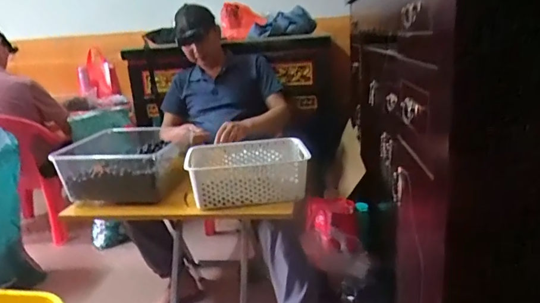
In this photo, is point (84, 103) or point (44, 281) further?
point (84, 103)

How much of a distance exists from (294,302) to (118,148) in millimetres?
687

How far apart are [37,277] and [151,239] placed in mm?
634

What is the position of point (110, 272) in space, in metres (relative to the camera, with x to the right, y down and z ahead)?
(-0.681, 0.521, 1.747)

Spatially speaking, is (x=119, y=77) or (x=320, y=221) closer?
(x=320, y=221)

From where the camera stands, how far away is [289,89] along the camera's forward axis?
1.860 meters

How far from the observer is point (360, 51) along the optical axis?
1.482m

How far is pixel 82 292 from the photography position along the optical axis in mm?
1697

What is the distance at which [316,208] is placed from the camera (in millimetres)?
1592

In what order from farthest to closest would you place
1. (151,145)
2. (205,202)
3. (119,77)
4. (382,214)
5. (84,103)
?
1. (119,77)
2. (84,103)
3. (382,214)
4. (151,145)
5. (205,202)

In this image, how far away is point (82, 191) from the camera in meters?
1.095

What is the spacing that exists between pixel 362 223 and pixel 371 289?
0.894ft

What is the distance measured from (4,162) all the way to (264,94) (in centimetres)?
98.2

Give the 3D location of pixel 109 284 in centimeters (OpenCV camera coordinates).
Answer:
(-68.3, 56.7, 173.3)

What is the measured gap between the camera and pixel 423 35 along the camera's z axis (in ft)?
2.421

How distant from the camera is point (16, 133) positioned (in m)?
1.774

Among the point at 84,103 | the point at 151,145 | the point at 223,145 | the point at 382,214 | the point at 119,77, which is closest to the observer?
the point at 223,145

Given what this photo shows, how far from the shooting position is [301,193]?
1010 millimetres

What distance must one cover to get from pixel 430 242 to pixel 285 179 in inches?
19.69

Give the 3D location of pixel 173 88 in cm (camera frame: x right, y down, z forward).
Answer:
(-42.0, -27.5, 178.6)

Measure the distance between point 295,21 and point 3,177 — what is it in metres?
1.264

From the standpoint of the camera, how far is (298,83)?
187.9 centimetres

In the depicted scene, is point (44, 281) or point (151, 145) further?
point (44, 281)
